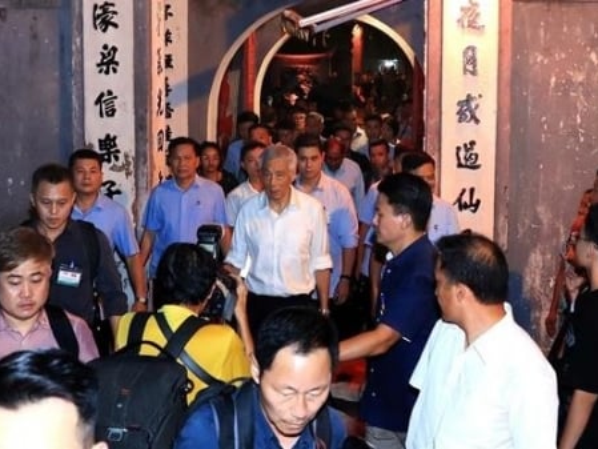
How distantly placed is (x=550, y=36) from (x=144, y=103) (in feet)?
9.66

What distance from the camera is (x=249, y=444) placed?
10.0 ft

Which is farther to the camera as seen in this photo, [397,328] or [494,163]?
[494,163]

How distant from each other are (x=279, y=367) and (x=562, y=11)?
5.93m

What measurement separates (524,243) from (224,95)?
717cm

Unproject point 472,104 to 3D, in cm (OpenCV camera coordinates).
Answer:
(117, -81, 785)

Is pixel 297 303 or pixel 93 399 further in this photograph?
pixel 297 303

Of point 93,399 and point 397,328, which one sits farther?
point 397,328

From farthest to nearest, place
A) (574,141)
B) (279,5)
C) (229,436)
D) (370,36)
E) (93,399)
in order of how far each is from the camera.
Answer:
(370,36) → (279,5) → (574,141) → (229,436) → (93,399)

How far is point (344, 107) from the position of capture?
14.8 metres

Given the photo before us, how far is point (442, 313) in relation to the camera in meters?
3.92

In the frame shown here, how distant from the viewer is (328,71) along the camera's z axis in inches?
836

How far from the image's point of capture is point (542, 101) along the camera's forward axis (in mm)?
8341

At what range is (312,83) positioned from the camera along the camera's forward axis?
20.1m

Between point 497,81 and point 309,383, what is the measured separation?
17.2 feet

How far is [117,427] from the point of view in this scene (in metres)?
3.75

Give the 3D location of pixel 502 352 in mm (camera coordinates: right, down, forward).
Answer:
(648, 406, 3683)

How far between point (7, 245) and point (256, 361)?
5.04ft

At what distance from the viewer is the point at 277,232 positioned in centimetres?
703

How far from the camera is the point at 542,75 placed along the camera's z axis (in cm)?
832

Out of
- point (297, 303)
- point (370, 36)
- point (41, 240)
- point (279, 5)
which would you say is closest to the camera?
point (41, 240)

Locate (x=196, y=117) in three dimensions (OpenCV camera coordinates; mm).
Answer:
(-1203, -1250, 13569)

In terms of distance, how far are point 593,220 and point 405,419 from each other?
3.60 feet
